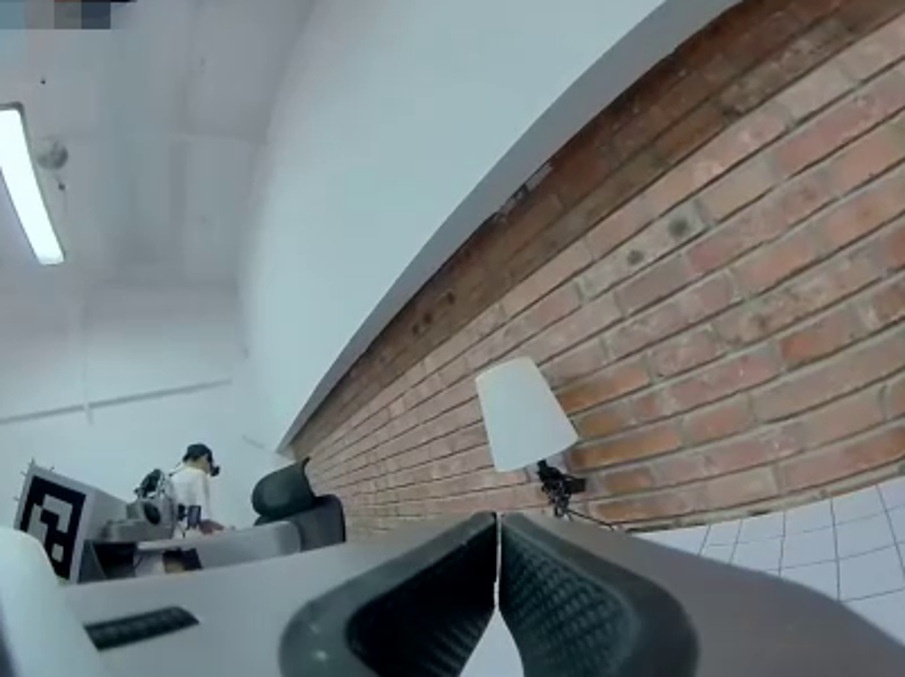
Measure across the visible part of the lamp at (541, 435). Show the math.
Real span ≈ 14.7 cm
Edge pixels: (490, 449), (573, 428)
Span in pixels = √((573 − 490)² + (449 − 428)²) = 86 px
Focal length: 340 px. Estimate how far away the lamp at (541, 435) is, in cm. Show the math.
Distance = focal length × real span ÷ span in pixels = 340 × 14.7 ÷ 86 = 58.1 cm
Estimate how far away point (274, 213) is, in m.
1.631
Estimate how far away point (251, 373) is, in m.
2.954
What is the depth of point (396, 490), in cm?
126.9
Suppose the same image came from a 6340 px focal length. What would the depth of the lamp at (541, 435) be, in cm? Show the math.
Distance = focal length × real span ÷ span in pixels = 6340 × 14.7 ÷ 86 = 1083.7 cm
